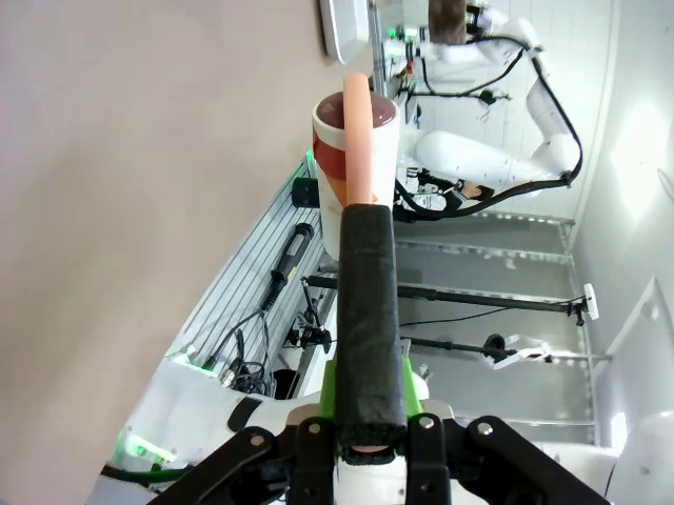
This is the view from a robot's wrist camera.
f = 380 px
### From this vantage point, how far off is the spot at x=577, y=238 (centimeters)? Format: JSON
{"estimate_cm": 377.0}

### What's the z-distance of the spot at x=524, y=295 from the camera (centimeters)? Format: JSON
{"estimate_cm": 338.1}

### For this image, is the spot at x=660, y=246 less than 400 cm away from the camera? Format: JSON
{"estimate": true}

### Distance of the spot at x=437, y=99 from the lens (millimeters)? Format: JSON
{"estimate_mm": 3568}

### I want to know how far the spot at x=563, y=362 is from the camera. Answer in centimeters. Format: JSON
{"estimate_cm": 281.3}

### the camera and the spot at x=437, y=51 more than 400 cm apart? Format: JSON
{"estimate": false}

